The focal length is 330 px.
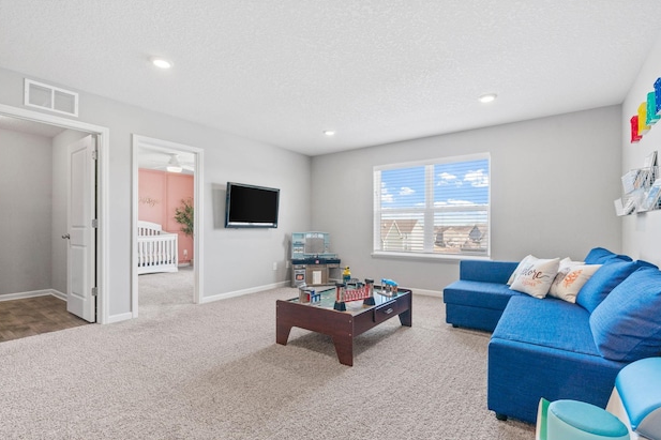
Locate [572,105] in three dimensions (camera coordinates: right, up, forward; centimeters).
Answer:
(270, 128, 376)

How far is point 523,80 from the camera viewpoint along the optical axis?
3125 millimetres

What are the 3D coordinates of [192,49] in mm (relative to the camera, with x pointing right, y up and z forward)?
(-1079, 1329, 2598)

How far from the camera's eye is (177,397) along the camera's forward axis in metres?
2.02

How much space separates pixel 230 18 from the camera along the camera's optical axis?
87.4 inches

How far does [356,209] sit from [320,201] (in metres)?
0.78

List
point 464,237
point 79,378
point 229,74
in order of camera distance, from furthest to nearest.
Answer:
1. point 464,237
2. point 229,74
3. point 79,378

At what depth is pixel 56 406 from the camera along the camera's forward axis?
1.93 metres

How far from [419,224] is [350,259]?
4.46ft

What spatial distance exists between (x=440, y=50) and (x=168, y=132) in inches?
129

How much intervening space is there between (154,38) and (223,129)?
7.63ft

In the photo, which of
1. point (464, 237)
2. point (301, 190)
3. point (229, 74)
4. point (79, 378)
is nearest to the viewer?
point (79, 378)

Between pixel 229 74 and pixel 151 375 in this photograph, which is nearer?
pixel 151 375

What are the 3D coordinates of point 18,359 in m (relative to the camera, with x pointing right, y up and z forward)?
(-2.45, -1.10, 2.59)

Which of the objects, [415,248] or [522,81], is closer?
[522,81]

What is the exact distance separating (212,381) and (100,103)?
313 cm

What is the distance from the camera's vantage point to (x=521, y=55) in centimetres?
266

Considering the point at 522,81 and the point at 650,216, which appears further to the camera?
the point at 522,81

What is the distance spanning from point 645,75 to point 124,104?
4975mm

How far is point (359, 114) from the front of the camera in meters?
4.04

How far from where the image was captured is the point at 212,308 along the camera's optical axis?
4194 mm

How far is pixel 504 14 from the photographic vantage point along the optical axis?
2.16 m

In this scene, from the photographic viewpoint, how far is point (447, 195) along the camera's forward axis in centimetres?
492
